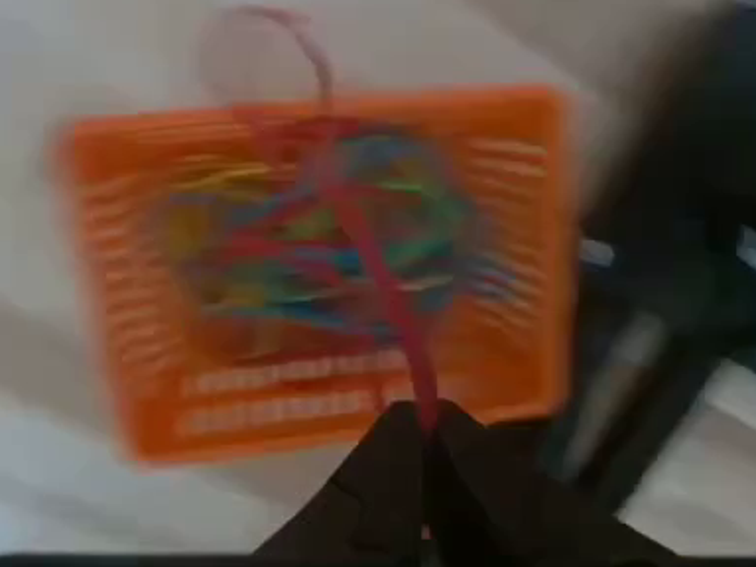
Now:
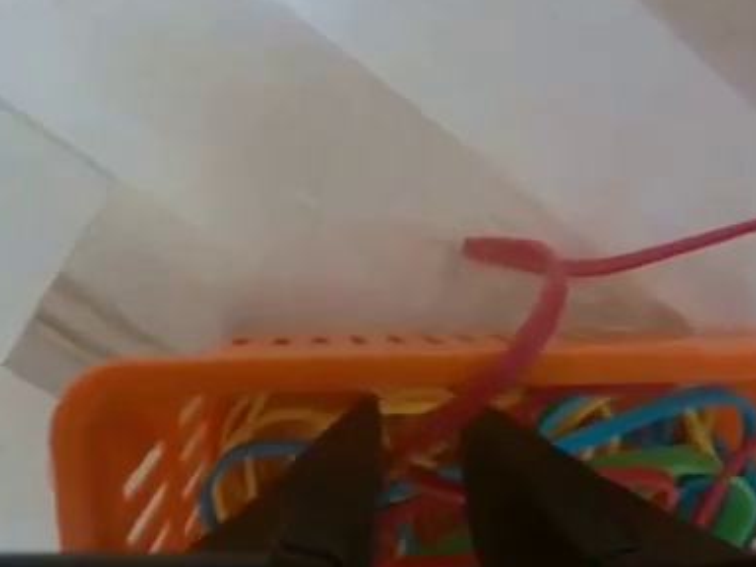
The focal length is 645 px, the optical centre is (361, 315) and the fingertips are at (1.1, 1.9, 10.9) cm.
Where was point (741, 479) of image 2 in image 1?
[450, 205]
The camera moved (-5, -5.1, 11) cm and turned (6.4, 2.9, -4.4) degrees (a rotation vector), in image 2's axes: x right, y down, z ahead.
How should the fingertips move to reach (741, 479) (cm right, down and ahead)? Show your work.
Same point in image 1: (450, 205)
Lens distortion: small
Without the rotation = (450, 205) rotated by (-6.4, -2.9, 4.4) degrees = (421, 284)
Shift in x = 421 - 741 = -320 px
Pixels from centre = 421 - 361 = 60 px
Depth = (focal length × move right - pixels from centre × move ahead) / shift = (645 × (-5) - 60 × 11) / (-320) = (-3225 - 660) / (-320) = -3885 / (-320) = 12.1 cm
Right of the camera = (x - centre x) × depth / focal length = (741 - 361) × 12.1 / 645 = 7.1 cm
Down from the camera = (y - centre y) × depth / focal length = (479 - 315) × 12.1 / 645 = 3.1 cm
From the fingertips = (right, down, depth) - fingertips = (7.1, 3.1, 12.1) - (1.1, 1.9, 10.9) = (6.0, 1.2, 1.2) cm
Would closing now pinch that exact spot? no
